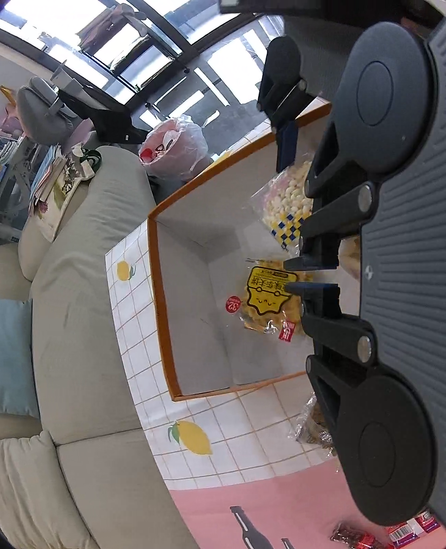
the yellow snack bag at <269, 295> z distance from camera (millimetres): 273
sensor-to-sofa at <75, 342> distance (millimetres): 518
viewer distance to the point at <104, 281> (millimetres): 538
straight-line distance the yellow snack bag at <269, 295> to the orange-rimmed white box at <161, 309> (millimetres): 114
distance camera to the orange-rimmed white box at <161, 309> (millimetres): 247
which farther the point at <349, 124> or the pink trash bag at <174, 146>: pink trash bag at <174, 146>
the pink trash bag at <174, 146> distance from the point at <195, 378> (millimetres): 808
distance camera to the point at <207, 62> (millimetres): 1572
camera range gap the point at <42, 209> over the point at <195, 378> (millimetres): 564
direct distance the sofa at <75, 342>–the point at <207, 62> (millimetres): 2163
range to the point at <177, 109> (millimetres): 1777
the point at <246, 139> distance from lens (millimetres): 407
